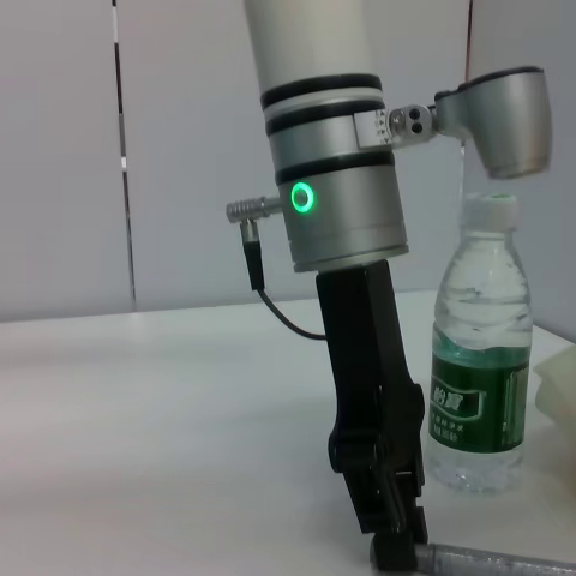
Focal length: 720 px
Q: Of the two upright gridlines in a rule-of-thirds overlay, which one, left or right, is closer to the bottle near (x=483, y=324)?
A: right
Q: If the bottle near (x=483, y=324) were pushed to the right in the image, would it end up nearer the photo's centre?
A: no
